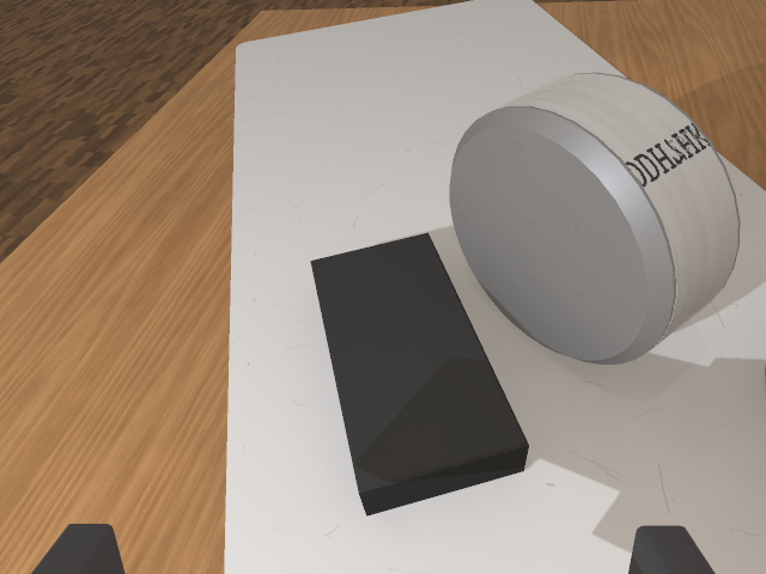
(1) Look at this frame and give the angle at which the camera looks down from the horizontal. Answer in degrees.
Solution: 46
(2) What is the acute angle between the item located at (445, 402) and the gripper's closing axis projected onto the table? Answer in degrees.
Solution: 76
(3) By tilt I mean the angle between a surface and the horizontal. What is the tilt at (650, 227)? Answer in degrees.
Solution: 63
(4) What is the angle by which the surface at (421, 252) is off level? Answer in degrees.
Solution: 0
